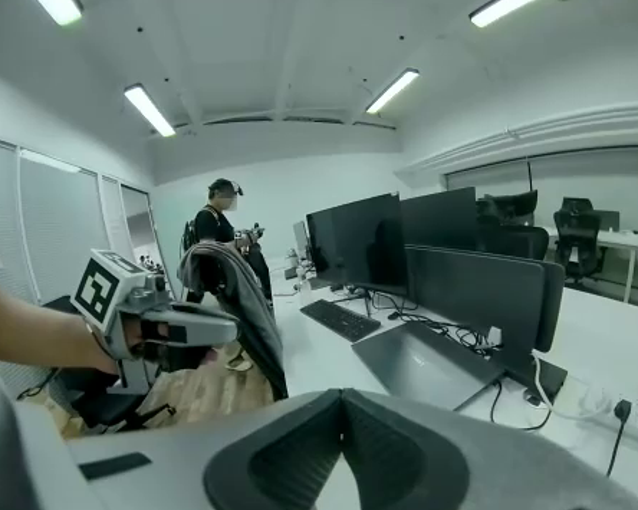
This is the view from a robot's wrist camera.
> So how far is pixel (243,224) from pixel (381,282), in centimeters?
A straight line from pixel (243,224) to pixel (381,282) would be 364.1 centimeters long.
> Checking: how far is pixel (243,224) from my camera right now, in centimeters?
Seen from the camera, pixel (243,224) lies at a depth of 399.0 centimeters.
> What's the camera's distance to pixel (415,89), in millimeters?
Seen from the camera, pixel (415,89) lies at a depth of 3426 millimeters.
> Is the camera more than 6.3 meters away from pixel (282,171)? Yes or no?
no
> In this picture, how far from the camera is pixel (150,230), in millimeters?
Pixel (150,230) appears at a camera distance of 3367 millimeters.
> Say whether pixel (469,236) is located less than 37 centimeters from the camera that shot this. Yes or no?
no
